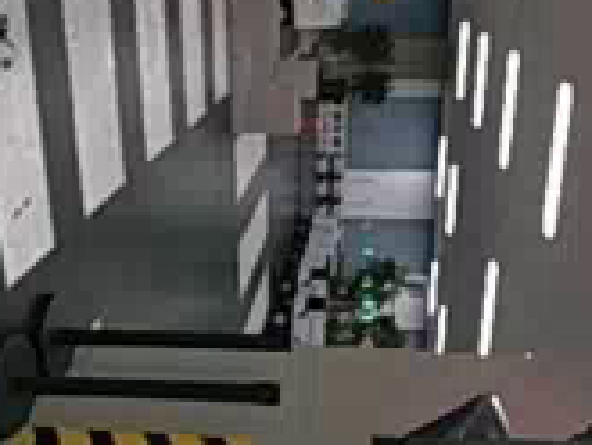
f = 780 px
Operator: the depth at point x=59, y=364?
Robot: About 2.85 metres.
Operator: Quick one: depth of point x=306, y=414?
Robot: About 2.63 metres.
Operator: Say the depth of point x=77, y=170.
Robot: About 3.07 metres.
